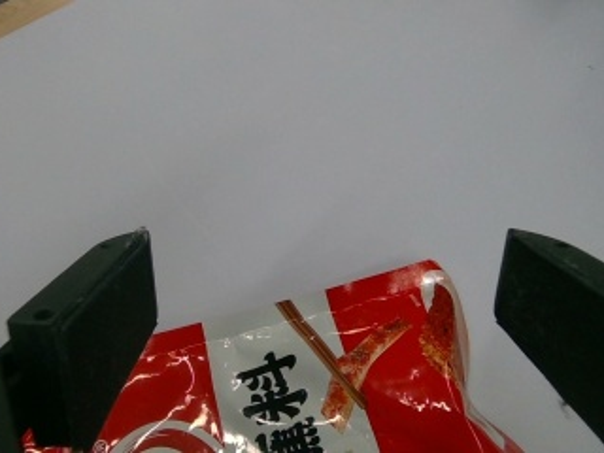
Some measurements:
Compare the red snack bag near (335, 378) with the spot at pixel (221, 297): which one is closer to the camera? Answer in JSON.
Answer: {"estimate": "red snack bag near (335, 378)"}
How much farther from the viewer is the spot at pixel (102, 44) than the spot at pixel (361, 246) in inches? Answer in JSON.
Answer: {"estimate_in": 3.4}
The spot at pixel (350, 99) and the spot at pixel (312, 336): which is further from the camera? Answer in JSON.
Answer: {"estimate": "spot at pixel (350, 99)"}
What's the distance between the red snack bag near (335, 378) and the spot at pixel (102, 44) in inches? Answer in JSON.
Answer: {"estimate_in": 11.5}
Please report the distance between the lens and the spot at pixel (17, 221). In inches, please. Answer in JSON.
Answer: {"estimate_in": 8.7}
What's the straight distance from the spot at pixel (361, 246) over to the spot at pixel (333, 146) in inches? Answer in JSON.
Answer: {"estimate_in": 2.7}
